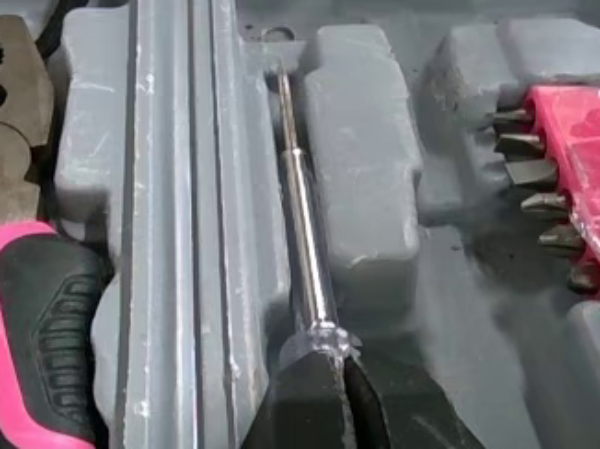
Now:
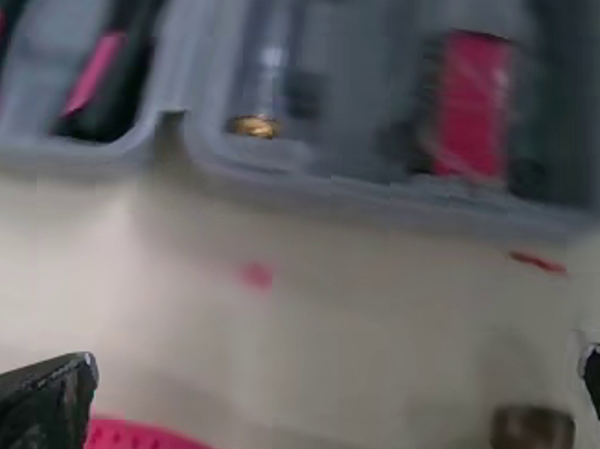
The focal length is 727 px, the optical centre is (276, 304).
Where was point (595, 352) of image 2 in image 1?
on the gripper
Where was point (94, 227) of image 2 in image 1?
out of view
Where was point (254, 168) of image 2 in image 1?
out of view
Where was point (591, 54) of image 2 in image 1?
out of view
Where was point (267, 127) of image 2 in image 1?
out of view
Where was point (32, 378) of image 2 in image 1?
on the gripper
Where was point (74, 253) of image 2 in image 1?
out of view
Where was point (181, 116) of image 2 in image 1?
out of view
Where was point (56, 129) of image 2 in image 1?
out of view
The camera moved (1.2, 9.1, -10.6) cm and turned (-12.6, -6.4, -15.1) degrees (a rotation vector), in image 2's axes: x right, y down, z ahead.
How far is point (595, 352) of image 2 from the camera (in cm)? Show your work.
In image 1: it moves with the camera, so can't triangulate
Estimated depth ≈ 10.1 cm
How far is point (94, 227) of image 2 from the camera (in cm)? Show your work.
In image 1: out of view, so can't triangulate
Estimated depth ≈ 18.8 cm
